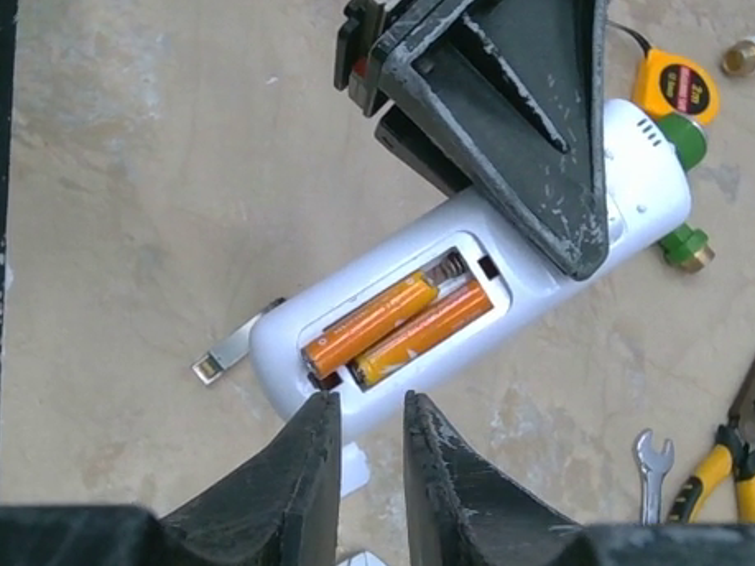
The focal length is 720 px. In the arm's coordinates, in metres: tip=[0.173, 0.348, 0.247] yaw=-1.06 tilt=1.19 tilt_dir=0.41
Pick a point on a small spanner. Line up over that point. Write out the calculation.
Small spanner: pixel (657, 461)
Spot straight below the gripper: (265, 492)
Offset right in the picture ≈ 0.222 m
Offset up in the picture ≈ 0.022 m
Picture right, in the arm's axes = (cos(yaw), sin(yaw)) = (cos(-1.06), sin(-1.06)) = (0.489, -0.872)
Picture up, in the arm's axes = (-sin(yaw), cos(yaw)) = (0.872, 0.489)
Move = offset right × picture right + offset up × picture up = 0.222 × (0.489, -0.872) + 0.022 × (0.872, 0.489) = (0.128, -0.183) m
Goal = tip + move = (0.173, 0.348) + (0.128, -0.183) = (0.301, 0.165) m
Distance to move = √(0.128² + (-0.183)²) = 0.223 m
Lined up before moving (within 0.02 m)? 0.223 ≥ 0.02, so no
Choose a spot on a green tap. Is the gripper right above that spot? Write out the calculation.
Green tap: pixel (685, 247)
Spot straight below the gripper: (265, 492)
Offset right in the picture ≈ 0.246 m
Offset up in the picture ≈ 0.149 m
Picture right, in the arm's axes = (cos(yaw), sin(yaw)) = (cos(-1.06), sin(-1.06)) = (0.489, -0.872)
Picture up, in the arm's axes = (-sin(yaw), cos(yaw)) = (0.872, 0.489)
Move = offset right × picture right + offset up × picture up = 0.246 × (0.489, -0.872) + 0.149 × (0.872, 0.489) = (0.250, -0.142) m
Goal = tip + move = (0.173, 0.348) + (0.250, -0.142) = (0.423, 0.206) m
Distance to move = √(0.250² + (-0.142)²) = 0.288 m
Lined up (within 0.02 m)? 0.288 ≥ 0.02, so no
